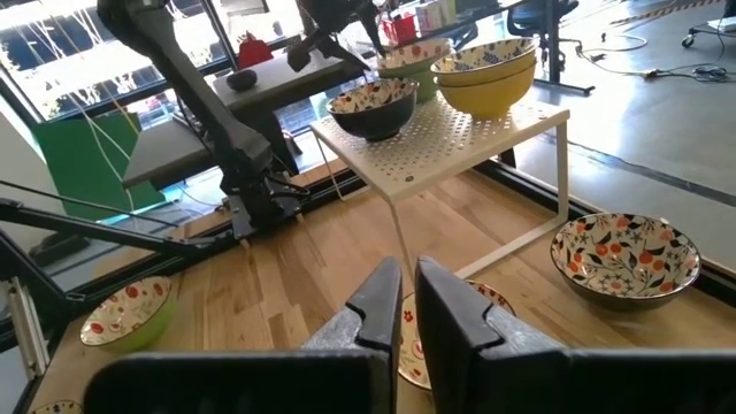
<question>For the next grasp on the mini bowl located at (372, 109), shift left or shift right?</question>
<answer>left</answer>
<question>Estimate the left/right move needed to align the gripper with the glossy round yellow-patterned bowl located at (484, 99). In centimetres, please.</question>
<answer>right: 11.0 centimetres</answer>
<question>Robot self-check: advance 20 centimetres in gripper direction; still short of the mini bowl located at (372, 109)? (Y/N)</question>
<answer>Y</answer>
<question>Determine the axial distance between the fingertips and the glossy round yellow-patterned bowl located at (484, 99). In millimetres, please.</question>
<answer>330 millimetres</answer>
